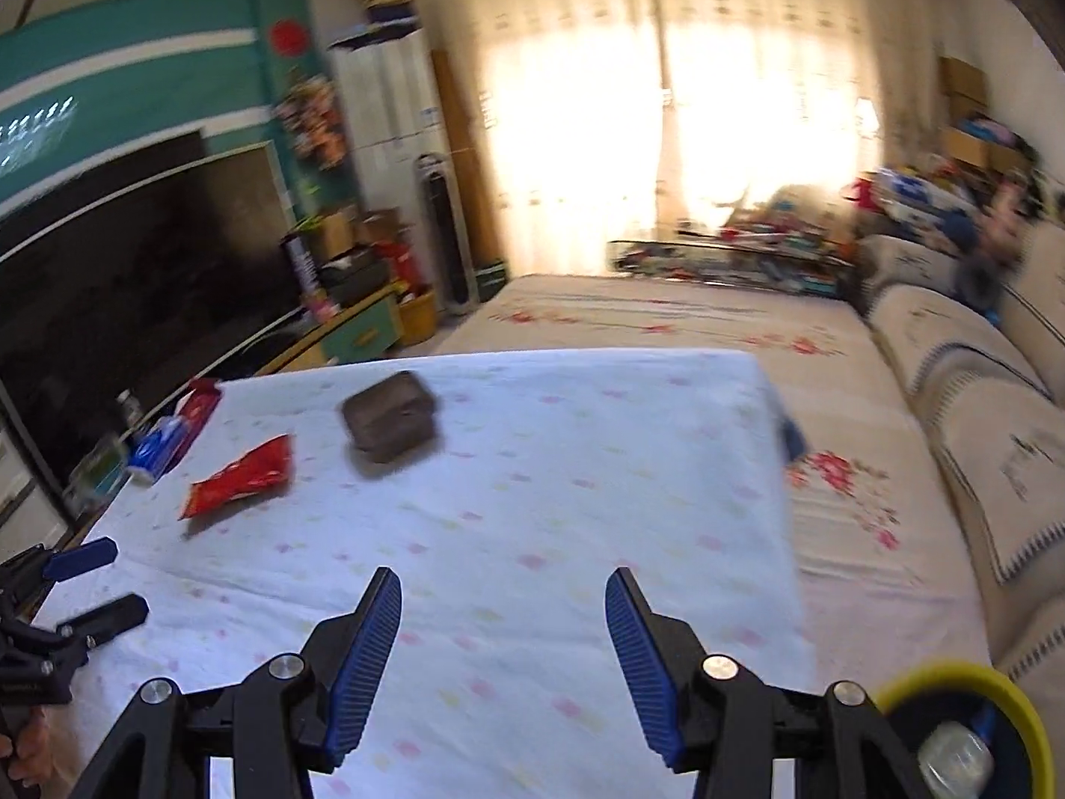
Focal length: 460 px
- In a selfie-style mirrored version of this photo, is the red snack wrapper on the right side? Format: JSON
- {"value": "yes"}
- With x growing to the right, is centre_x minus the red snack wrapper's x greater than zero? Format: JSON
- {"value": "yes"}
